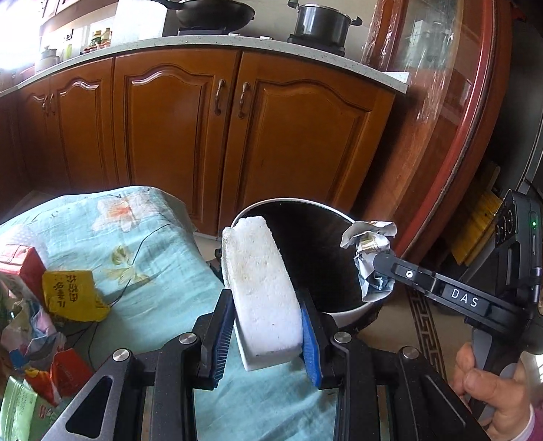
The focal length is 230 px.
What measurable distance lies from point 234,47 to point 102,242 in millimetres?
583

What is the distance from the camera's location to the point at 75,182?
0.806 metres

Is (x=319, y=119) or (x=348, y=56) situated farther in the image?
(x=348, y=56)

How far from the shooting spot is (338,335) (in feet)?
0.253

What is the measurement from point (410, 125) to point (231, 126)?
1.786 ft

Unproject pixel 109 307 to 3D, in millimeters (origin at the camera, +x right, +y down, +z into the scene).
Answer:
(-162, 84, 174)

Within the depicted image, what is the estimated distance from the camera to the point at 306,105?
0.590 m

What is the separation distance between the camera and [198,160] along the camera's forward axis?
0.724m

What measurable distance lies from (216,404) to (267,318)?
0.110 metres

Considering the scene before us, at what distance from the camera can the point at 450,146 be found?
1.471 feet

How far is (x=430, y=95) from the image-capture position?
0.445 meters

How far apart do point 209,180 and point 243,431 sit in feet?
2.432

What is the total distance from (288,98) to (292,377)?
2.093ft

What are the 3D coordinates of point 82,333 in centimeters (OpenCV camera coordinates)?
(-18.1, 10.5, 14.2)

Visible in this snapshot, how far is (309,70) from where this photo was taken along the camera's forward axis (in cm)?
52.4

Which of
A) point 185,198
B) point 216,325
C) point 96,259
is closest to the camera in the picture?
point 216,325

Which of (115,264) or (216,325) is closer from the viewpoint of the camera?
(216,325)

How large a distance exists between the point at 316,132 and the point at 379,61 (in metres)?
0.629

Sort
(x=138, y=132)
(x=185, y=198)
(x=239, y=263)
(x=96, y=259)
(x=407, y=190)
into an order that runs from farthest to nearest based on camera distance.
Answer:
(x=185, y=198) → (x=138, y=132) → (x=407, y=190) → (x=96, y=259) → (x=239, y=263)

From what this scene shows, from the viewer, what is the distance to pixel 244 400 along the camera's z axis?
0.140 meters

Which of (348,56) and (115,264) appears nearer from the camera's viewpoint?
(115,264)

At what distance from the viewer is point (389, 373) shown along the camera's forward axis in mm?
58

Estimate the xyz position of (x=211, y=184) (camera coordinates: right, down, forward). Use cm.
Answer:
(-20.9, -12.7, 77.6)
